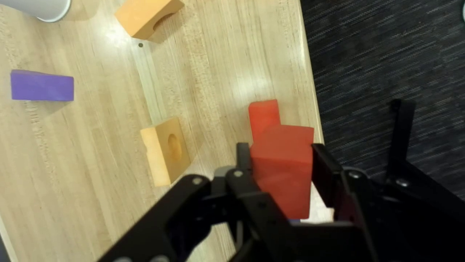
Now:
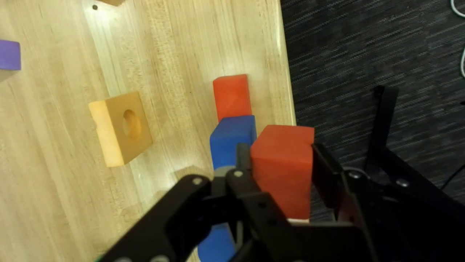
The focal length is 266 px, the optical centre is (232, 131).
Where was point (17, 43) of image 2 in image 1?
[71, 77]
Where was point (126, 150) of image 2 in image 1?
[171, 170]
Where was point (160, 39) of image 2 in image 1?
[198, 71]
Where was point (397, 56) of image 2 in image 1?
[412, 69]
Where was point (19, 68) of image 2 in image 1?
[72, 99]
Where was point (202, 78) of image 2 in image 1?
[236, 104]
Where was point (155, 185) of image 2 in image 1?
hidden
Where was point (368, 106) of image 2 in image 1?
[385, 120]
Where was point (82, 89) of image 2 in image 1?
[127, 116]
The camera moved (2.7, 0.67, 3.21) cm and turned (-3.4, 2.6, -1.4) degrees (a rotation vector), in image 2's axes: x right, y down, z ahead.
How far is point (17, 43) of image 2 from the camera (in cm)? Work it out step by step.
Same point in image 1: (71, 77)
Lens distortion: small
Corrected for the turn = (71, 77) rotated by (3.4, -2.6, 1.4) degrees = (53, 54)
Shift in x = 53 - 17 = 36 px
Pixels from centre = 53 - 232 = -179 px
Depth = (focal length × move right - pixels from centre × move ahead) / shift = (266 × 2.7 - (-179) × 3.21) / 36 = (718.2 - (-574.59)) / 36 = 1292.79 / 36 = 35.9 cm
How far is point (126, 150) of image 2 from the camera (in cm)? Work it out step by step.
Same point in image 1: (171, 170)
Lens distortion: small
Corrected for the turn = (171, 170) rotated by (3.4, -2.6, 1.4) degrees = (158, 153)
Shift in x = 158 - 126 = 32 px
Pixels from centre = 158 - 232 = -74 px
Depth = (focal length × move right - pixels from centre × move ahead) / shift = (266 × 2.7 - (-74) × 3.21) / 32 = (718.2 - (-237.54)) / 32 = 955.74 / 32 = 29.9 cm
